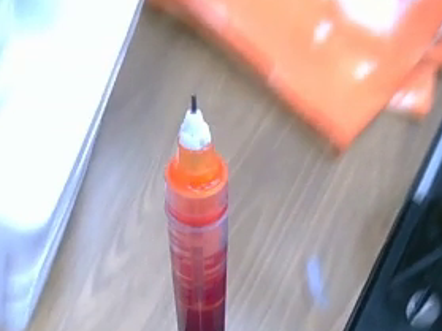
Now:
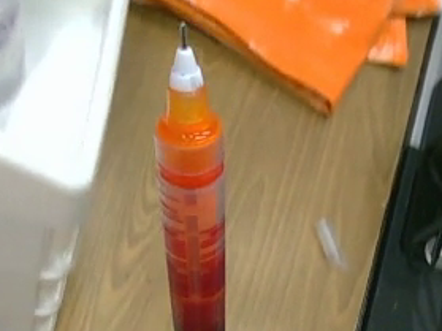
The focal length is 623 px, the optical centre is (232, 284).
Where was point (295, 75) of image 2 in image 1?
[311, 111]
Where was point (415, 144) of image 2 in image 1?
[419, 198]
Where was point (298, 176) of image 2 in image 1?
[297, 210]
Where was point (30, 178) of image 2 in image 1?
out of view
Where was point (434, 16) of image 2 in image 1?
out of view
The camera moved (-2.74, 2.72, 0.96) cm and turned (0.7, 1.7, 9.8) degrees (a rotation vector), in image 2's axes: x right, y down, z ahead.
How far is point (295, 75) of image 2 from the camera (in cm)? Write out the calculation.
Same point in image 1: (311, 111)
Lens distortion: small
With the camera's turn undone = (311, 111) rotated by (-0.7, -1.7, -9.8) degrees = (262, 110)
Disparity in y = 110 − 75 = 35 px
Pixels from centre = 110 − 284 = -174 px
Depth = (focal length × move down − pixels from centre × move ahead) / disparity = (623 × 2.72 − (-174) × 0.96) / 35 = (1694.56 − (-167.04)) / 35 = 1861.6 / 35 = 53.2 cm
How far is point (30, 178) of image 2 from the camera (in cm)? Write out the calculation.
Same point in image 1: out of view, so can't triangulate
Estimated depth ≈ 19.8 cm
